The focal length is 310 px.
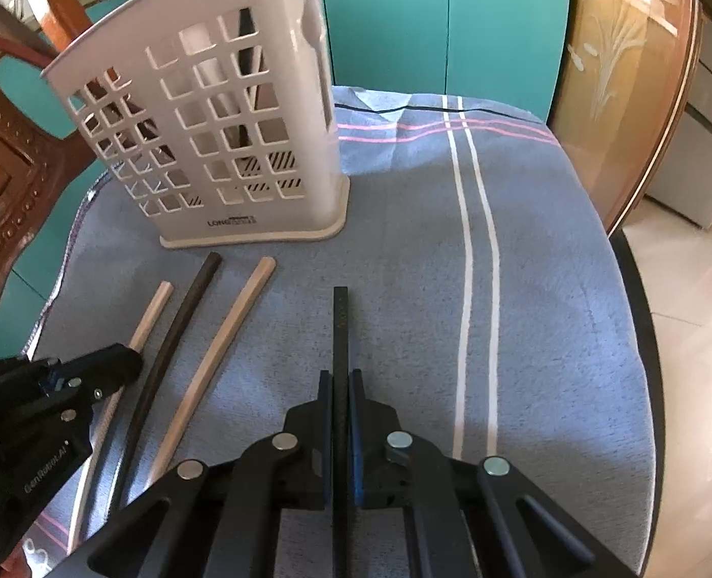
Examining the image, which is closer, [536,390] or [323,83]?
[536,390]

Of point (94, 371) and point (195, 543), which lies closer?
point (195, 543)

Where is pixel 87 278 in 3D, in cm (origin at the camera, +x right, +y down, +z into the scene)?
(-20.2, -1.1, 17.1)

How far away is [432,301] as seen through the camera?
0.470 feet

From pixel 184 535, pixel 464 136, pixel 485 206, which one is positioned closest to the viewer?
pixel 184 535

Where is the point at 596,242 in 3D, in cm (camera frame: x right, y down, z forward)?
(14.5, -2.9, 14.5)

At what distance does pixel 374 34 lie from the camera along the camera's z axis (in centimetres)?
81.9

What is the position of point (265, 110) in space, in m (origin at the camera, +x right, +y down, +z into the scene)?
(-0.038, -0.078, 0.115)

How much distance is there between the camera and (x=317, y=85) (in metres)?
0.116

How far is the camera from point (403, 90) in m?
0.998

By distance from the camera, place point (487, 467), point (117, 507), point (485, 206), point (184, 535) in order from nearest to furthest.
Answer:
point (184, 535) < point (487, 467) < point (117, 507) < point (485, 206)

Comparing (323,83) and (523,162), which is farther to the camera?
(523,162)

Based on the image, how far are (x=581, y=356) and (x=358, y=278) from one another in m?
0.117

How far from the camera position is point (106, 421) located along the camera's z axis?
0.392 feet

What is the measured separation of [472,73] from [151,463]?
1.254m

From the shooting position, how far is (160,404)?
0.127m

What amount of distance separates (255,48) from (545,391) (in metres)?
0.185

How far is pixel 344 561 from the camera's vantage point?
3.22 inches

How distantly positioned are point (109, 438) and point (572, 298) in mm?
256

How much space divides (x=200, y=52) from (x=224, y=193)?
8.2 cm

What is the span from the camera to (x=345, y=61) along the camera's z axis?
931mm

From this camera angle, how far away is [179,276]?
6.71 inches

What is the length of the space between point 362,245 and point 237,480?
0.437 feet
